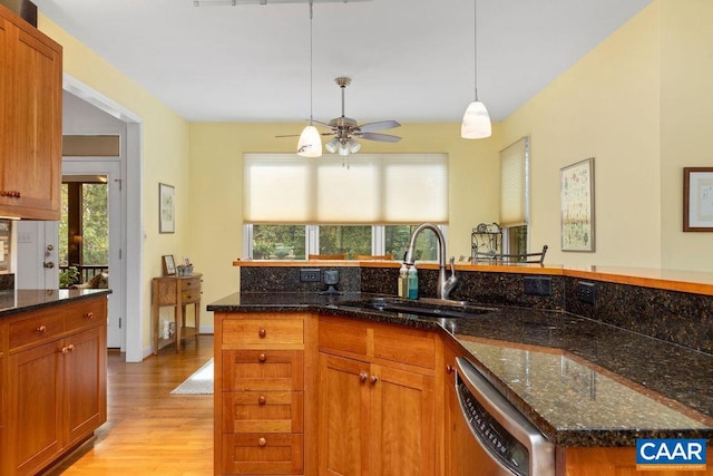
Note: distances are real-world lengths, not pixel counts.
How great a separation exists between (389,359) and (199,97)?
4067mm

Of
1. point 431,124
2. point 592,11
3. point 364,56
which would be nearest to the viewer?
point 592,11

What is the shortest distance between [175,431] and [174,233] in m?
3.09

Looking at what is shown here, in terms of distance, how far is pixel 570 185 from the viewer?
4.14 meters

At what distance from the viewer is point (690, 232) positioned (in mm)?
2934

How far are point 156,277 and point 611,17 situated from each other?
4.61 m

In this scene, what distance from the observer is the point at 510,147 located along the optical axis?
5605 mm

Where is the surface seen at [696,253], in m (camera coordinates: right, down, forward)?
(2.08, 0.10, 2.93)

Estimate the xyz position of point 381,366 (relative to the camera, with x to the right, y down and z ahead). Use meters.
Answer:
(0.10, 0.51, 1.91)

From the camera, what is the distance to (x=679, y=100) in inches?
116

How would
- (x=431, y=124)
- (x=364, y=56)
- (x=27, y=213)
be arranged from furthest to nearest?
1. (x=431, y=124)
2. (x=364, y=56)
3. (x=27, y=213)

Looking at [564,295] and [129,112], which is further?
[129,112]

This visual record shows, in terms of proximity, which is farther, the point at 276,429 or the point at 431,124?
the point at 431,124

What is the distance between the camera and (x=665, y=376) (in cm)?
102

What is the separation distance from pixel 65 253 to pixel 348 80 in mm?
3489

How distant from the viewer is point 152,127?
496 centimetres

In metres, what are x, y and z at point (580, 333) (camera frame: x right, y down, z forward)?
(0.71, 0.30, 1.51)

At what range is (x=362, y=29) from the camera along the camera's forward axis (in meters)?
3.43

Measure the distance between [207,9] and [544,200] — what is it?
3455mm

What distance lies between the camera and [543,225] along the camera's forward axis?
4.79 metres

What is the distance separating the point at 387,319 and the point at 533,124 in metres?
3.89

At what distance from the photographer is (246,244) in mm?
6043

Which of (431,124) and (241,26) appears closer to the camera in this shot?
(241,26)
